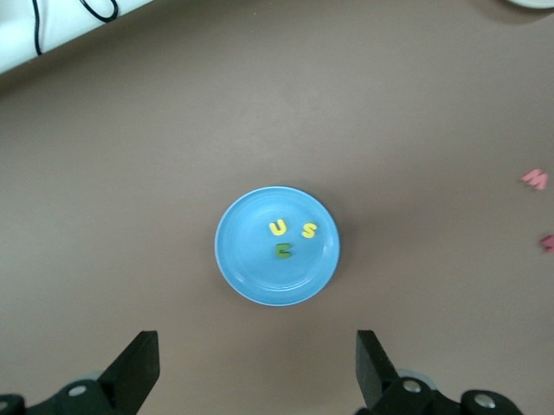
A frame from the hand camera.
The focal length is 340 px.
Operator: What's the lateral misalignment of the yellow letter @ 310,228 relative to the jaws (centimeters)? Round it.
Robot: Right by 6 cm
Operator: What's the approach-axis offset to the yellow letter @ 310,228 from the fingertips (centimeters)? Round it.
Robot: 38 cm
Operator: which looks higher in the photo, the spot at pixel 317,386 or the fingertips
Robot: The fingertips
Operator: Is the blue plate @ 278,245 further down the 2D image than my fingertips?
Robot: No
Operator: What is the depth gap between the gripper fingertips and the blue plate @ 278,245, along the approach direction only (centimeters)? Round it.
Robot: 38 cm
